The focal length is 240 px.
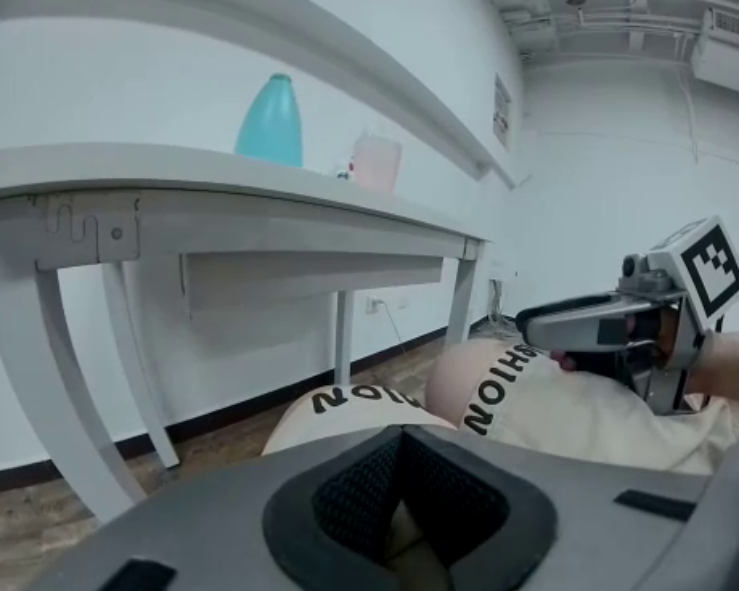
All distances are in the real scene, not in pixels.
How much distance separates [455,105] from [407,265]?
125.5 cm

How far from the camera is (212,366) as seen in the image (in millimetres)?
755

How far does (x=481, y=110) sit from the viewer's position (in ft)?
4.332

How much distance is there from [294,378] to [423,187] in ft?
3.997

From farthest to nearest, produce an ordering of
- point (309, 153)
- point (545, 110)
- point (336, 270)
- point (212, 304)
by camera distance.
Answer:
point (545, 110)
point (309, 153)
point (336, 270)
point (212, 304)

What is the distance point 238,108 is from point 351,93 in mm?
480

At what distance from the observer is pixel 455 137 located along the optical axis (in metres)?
1.375

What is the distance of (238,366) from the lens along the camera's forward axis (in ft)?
2.702

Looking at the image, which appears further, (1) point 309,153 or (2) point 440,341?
(2) point 440,341

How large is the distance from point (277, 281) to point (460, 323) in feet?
1.637

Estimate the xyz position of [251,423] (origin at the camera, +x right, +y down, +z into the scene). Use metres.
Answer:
(-0.477, 0.494, 0.854)

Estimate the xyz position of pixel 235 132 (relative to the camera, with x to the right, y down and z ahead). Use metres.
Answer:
(-0.425, -0.505, 0.645)

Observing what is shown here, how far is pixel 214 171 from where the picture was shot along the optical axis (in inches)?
6.03

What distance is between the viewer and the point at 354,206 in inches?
10.19

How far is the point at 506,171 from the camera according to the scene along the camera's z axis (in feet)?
6.022

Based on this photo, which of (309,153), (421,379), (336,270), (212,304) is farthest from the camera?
(421,379)

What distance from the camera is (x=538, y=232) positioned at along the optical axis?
203.2 centimetres

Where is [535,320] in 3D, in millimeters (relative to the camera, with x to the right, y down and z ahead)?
(127, 18, 159)

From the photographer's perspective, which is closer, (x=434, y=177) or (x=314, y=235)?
(x=314, y=235)

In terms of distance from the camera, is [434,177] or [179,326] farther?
[434,177]

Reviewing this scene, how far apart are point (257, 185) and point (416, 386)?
1.233m

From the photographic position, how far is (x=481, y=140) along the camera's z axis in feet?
4.551

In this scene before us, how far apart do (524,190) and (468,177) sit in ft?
3.041
